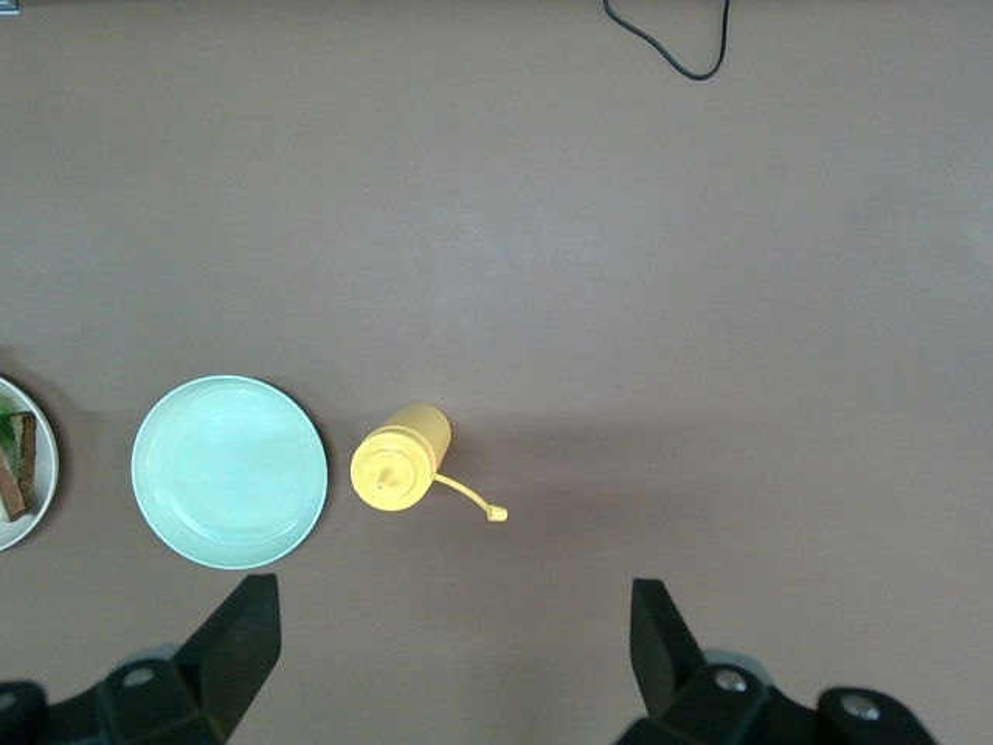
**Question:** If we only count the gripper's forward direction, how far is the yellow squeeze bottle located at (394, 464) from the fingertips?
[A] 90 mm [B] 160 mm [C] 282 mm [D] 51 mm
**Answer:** C

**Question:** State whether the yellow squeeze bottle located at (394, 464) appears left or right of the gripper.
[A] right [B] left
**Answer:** B

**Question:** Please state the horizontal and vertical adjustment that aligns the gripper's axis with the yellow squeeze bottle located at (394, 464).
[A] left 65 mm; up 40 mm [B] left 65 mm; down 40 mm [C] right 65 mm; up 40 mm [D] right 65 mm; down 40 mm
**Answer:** B

